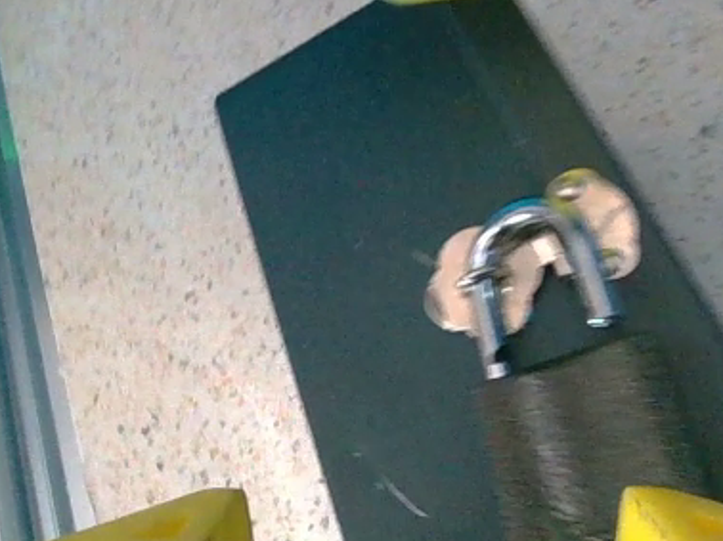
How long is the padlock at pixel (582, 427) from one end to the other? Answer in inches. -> Probably 2.3in.
